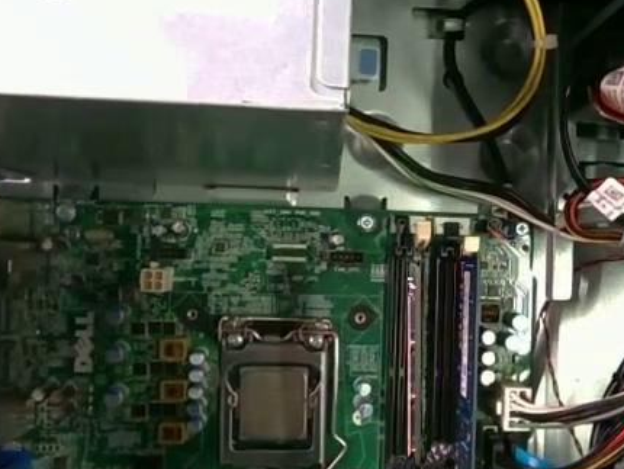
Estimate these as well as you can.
If I crop a thin strip at a time from the right side, which of the CPU socket or the white barcode tag at (611, 198) stays in the picture longer? Answer: the CPU socket
If the white barcode tag at (611, 198) is towed to the left on screen, is it being pulled toward the CPU socket? Answer: yes
If objects were handed over in order from the top of the image to the bottom, which of the white barcode tag at (611, 198) or the CPU socket would be handed over first? Answer: the white barcode tag
